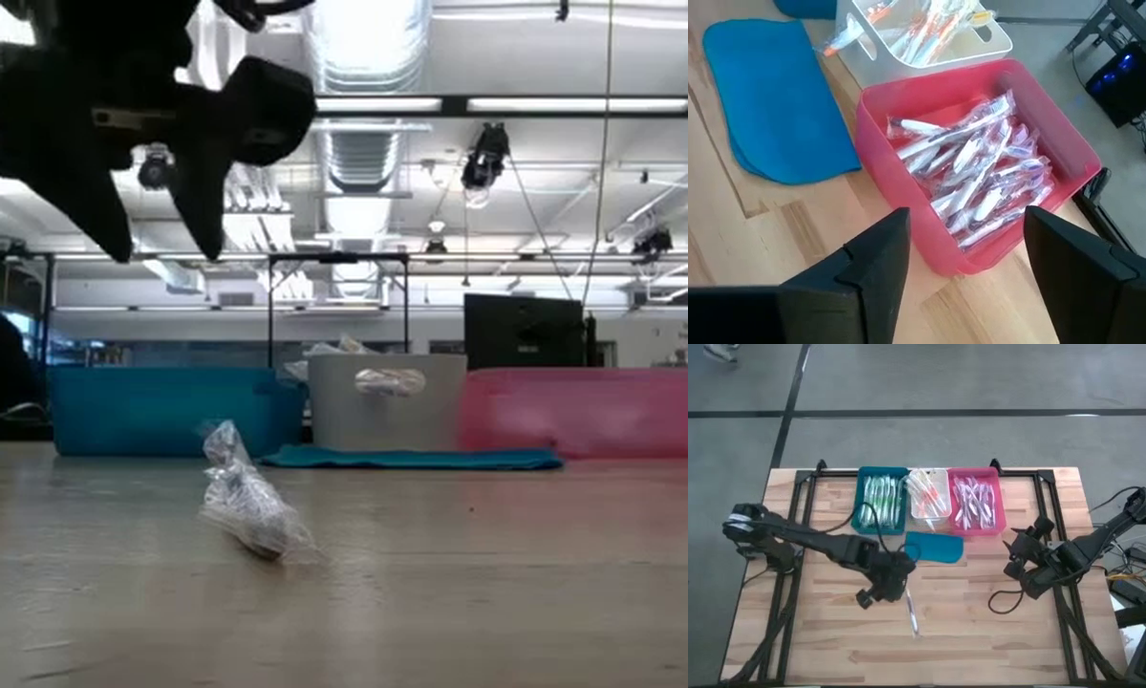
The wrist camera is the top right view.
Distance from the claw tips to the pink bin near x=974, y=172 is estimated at 22 centimeters.
